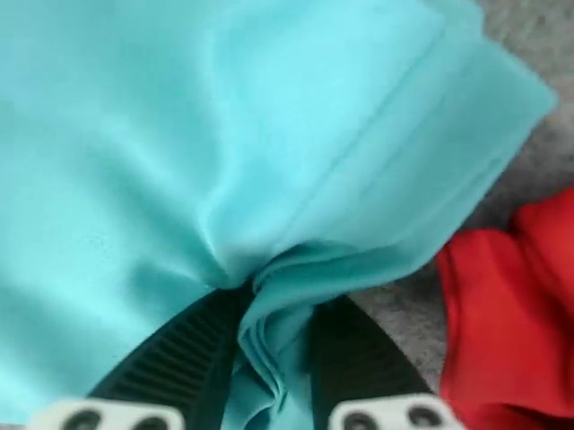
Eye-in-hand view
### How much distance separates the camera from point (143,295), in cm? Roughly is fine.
Approximately 12 cm.

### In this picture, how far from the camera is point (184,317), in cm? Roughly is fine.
I'd estimate 10 cm.

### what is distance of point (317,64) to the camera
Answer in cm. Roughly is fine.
It's roughly 9 cm from the lens.

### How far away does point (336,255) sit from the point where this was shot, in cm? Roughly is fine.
About 11 cm.

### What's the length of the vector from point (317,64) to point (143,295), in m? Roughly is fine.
0.08 m

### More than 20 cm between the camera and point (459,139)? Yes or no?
no

